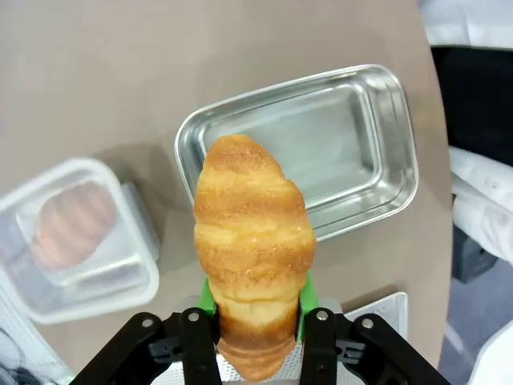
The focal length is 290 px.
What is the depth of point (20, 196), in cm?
19.2
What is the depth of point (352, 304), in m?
0.327
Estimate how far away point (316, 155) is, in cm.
26.6
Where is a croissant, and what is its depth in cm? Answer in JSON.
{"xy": [252, 233], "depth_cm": 10.6}
